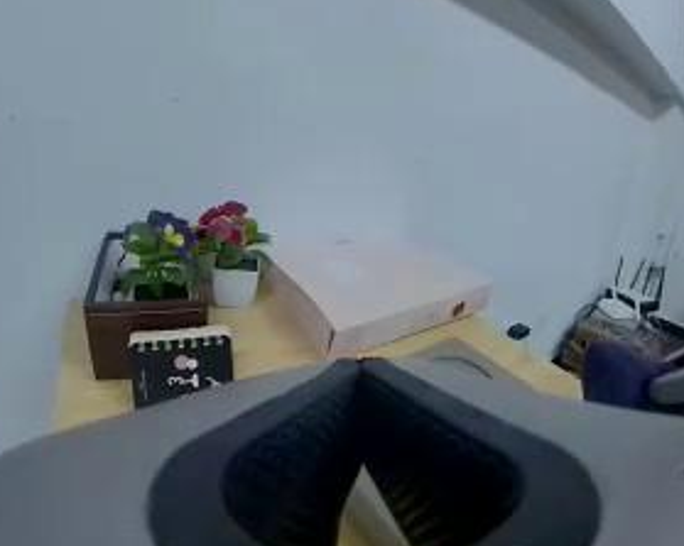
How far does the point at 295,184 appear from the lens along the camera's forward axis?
0.609 meters

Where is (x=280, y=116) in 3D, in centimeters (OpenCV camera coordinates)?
(-10.0, -24.5, 54.3)

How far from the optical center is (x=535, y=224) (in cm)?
109.2

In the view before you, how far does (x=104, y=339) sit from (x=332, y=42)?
531 mm

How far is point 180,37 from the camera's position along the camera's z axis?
41.7 cm

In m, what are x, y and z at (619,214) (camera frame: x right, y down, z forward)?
(1.357, -0.228, 1.539)

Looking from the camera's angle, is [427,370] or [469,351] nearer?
[427,370]

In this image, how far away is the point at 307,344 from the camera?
1.666 ft

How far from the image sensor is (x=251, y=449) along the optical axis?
0.076m

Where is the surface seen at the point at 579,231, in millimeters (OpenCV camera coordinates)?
(948, -130, 1319)

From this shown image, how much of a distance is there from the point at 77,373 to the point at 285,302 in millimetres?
289

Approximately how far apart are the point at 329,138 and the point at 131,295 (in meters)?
0.397

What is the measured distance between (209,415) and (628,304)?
81.13 inches

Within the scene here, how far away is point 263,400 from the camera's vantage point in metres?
0.093

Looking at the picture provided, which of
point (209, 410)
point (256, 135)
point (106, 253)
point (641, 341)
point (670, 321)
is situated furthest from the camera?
point (670, 321)

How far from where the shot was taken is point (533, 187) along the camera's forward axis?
1008 millimetres

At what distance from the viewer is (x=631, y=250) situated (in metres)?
1.866

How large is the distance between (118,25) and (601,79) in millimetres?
1464

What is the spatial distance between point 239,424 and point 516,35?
0.998 meters

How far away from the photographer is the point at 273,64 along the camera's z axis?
19.62 inches

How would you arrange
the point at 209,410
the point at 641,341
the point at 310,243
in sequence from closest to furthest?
1. the point at 209,410
2. the point at 310,243
3. the point at 641,341

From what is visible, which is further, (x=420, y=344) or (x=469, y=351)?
(x=420, y=344)

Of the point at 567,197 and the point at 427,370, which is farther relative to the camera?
the point at 567,197
